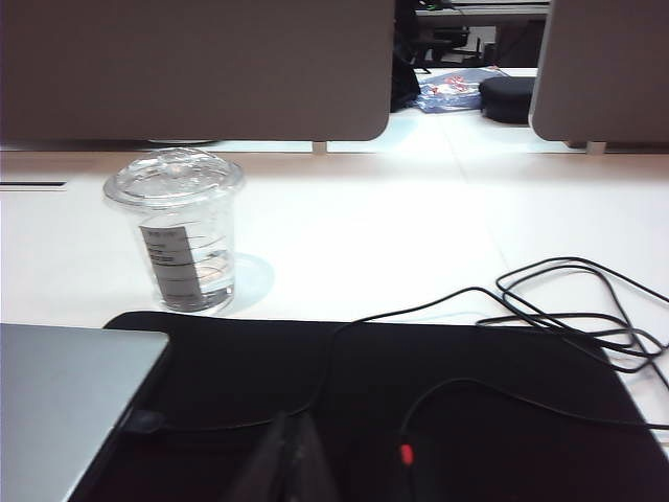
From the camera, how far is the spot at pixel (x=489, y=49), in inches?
112.5 inches.
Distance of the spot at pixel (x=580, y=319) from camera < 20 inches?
Yes.
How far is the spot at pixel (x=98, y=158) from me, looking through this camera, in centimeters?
71.2 centimeters.
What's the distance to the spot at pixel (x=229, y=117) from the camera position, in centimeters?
69.3 centimeters.
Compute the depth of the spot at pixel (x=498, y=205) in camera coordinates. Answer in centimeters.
54.9 centimeters.
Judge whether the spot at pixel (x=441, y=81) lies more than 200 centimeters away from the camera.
No.
